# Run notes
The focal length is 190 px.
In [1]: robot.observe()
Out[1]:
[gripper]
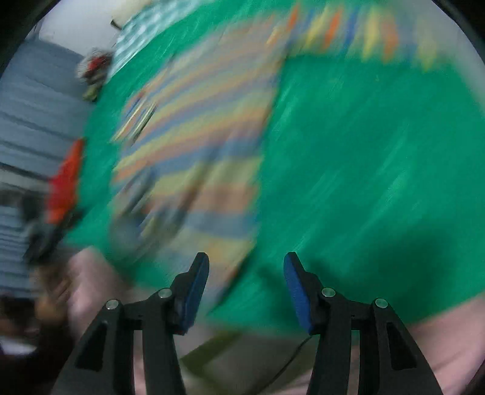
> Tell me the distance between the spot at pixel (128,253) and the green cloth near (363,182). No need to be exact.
about 355 mm
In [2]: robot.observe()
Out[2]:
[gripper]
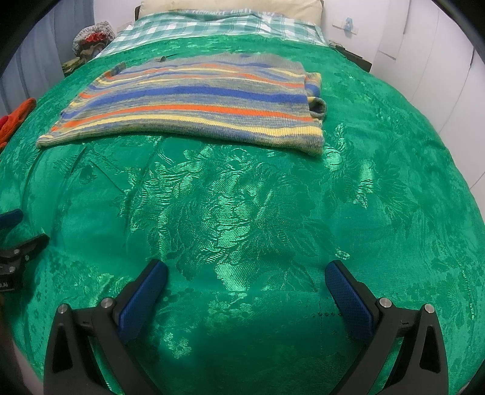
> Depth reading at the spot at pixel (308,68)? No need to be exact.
about 251 mm
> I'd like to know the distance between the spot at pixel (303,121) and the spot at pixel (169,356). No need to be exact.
about 182 mm
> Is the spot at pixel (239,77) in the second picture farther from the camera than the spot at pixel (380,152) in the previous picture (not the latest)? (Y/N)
Y
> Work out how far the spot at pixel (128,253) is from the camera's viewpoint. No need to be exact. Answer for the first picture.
about 283 mm
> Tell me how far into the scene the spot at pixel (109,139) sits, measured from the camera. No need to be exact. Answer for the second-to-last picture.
about 467 mm
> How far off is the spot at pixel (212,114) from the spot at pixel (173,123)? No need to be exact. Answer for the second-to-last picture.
about 87 mm
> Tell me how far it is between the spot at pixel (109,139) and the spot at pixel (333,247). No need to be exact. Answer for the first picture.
about 656 mm
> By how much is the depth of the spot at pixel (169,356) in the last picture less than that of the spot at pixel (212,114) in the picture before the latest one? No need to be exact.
161 mm
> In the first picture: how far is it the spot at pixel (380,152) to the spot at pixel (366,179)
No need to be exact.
about 28 mm
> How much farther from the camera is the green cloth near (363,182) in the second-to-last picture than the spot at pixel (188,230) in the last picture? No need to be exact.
30 mm
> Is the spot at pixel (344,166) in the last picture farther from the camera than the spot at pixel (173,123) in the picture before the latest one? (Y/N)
N
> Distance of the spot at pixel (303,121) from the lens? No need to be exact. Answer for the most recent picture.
about 138 mm
